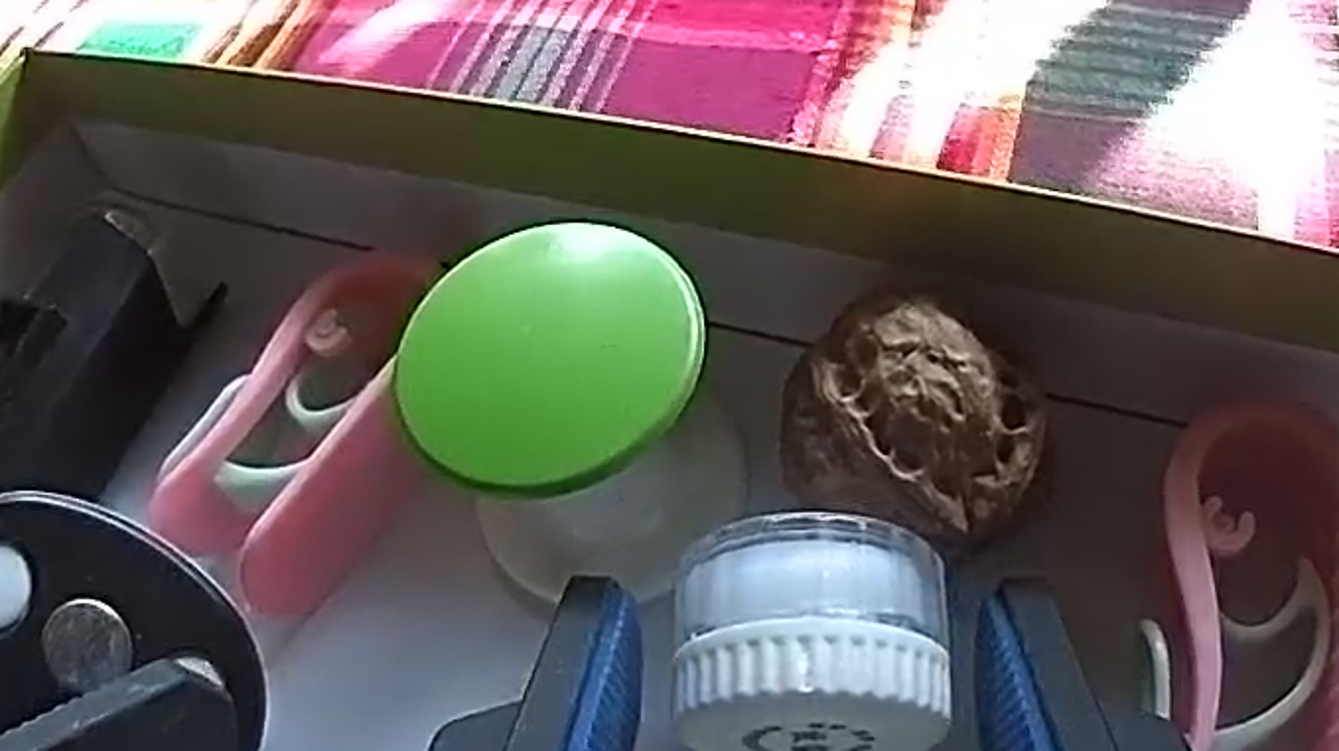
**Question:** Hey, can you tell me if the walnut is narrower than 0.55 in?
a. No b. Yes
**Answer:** a

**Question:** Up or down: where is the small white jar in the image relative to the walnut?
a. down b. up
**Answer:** a

